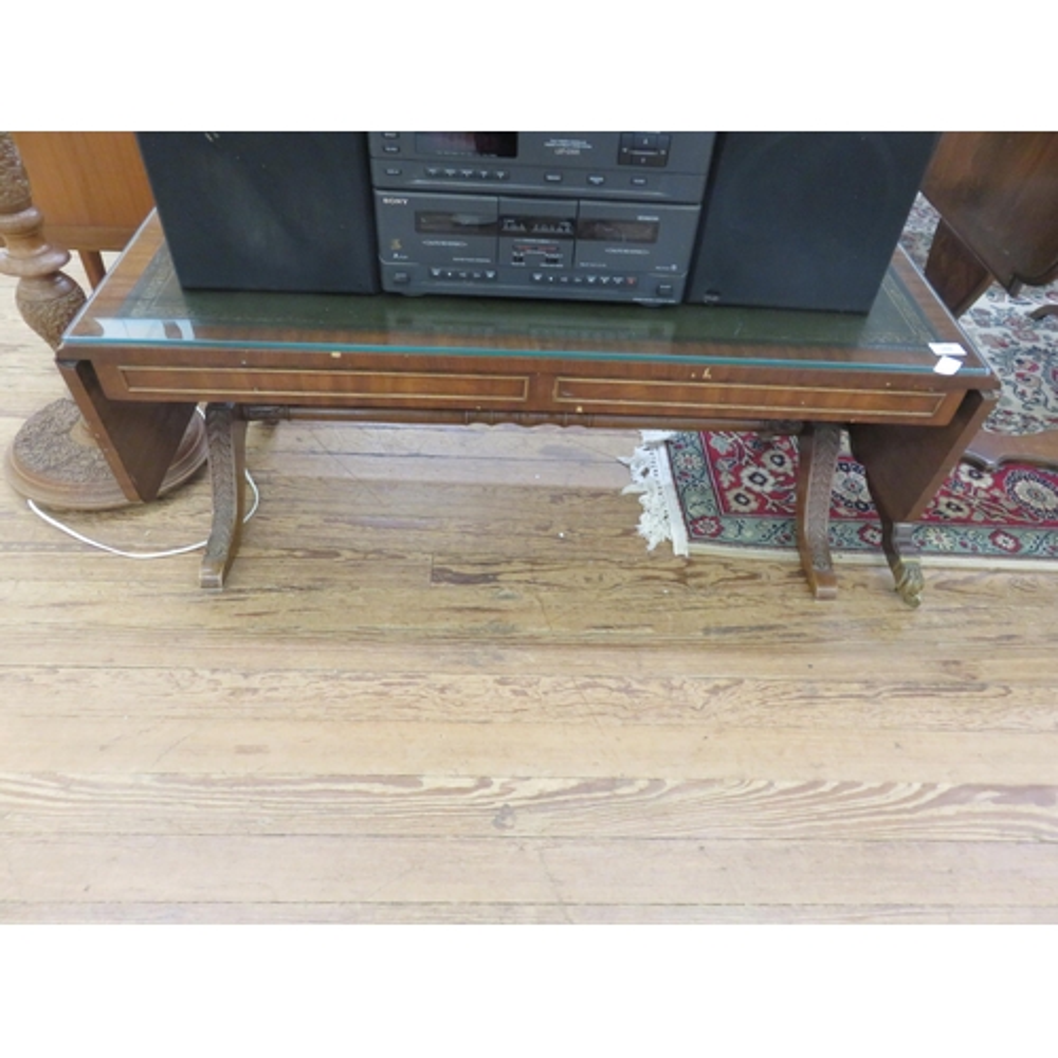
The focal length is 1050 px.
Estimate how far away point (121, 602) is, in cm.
127.7
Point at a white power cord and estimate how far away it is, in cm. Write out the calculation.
Pixel: (132, 553)
Edges: (39, 517), (254, 513)
Size in the image = sqrt((254 - 39)**2 + (517 - 513)**2) = 215 px
Actual size ~ 27.9 cm
Distance = focal length * actual size / size in the image = 1050 * 27.9 / 215 = 136.3 cm
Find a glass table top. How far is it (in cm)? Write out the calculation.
Pixel: (515, 324)
Edges: (83, 312), (972, 350)
Size in the image = sqrt((972 - 83)**2 + (350 - 312)**2) = 890 px
Actual size ~ 92.1 cm
Distance = focal length * actual size / size in the image = 1050 * 92.1 / 890 = 108.7 cm
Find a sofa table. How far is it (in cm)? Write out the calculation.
Pixel: (527, 379)
Edges: (58, 360), (991, 405)
Size in the image = sqrt((991 - 58)**2 + (405 - 360)**2) = 934 px
Actual size ~ 96.9 cm
Distance = focal length * actual size / size in the image = 1050 * 96.9 / 934 = 108.9 cm
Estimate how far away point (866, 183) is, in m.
1.032
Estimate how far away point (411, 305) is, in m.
1.108
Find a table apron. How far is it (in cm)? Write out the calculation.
Pixel: (544, 390)
Edges: (100, 377), (957, 403)
Size in the image = sqrt((957 - 100)**2 + (403 - 377)**2) = 857 px
Actual size ~ 89.0 cm
Distance = focal length * actual size / size in the image = 1050 * 89.0 / 857 = 109.0 cm
